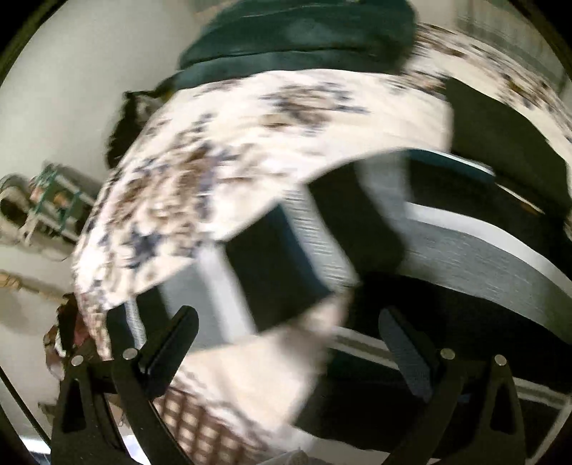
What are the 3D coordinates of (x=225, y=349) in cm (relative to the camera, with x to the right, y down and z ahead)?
(-6.5, 11.3, 20.6)

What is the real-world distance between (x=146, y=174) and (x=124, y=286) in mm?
263

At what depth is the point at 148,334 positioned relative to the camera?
0.744 feet

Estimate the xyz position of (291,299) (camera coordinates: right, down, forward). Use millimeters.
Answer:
(5, 56, 208)

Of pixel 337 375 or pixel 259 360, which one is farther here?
pixel 259 360

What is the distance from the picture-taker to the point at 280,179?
289 mm

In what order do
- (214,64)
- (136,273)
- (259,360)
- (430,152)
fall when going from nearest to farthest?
1. (259,360)
2. (430,152)
3. (136,273)
4. (214,64)

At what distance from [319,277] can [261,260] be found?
0.209 feet

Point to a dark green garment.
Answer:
(300, 32)

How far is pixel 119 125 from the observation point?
0.933m

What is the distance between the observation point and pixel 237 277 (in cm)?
23.1

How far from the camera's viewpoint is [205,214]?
29.9 cm

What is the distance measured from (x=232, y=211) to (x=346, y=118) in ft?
0.768

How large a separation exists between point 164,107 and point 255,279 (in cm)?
75.9

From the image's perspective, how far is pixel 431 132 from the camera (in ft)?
0.855

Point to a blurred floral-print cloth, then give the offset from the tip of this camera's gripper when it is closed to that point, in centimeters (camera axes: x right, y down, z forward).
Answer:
(228,171), offset (-9.0, -14.4, 19.2)

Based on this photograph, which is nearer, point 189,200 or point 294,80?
point 189,200

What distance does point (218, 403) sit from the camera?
7.08 inches

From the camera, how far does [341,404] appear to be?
15.4 cm
